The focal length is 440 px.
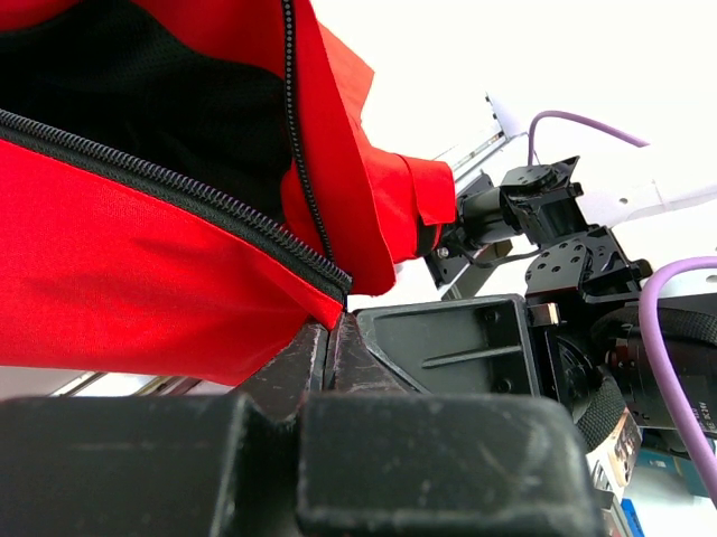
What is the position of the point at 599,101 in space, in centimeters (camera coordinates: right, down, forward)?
(37.3, -25.6, 65.0)

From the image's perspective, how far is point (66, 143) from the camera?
106 mm

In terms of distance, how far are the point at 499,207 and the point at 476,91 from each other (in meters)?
0.27

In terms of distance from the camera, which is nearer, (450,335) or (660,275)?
(450,335)

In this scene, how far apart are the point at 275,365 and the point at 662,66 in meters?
0.73

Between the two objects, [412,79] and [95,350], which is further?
[412,79]

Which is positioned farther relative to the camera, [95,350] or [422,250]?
[422,250]

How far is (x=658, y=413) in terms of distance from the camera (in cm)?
21.7

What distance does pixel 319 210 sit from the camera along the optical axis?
0.16 m

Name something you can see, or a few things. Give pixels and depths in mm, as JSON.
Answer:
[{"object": "zipper", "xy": [168, 185], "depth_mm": 111}]

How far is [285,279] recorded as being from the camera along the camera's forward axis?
122mm

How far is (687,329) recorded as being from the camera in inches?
8.31

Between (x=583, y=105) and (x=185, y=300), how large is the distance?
0.71 m

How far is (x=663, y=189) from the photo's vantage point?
0.36 m

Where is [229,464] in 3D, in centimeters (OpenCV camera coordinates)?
(-1.0, 1.6, 3.7)

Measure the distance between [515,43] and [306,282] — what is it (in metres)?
0.71

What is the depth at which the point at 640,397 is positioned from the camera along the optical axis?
0.22 m

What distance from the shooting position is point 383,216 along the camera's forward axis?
370 mm
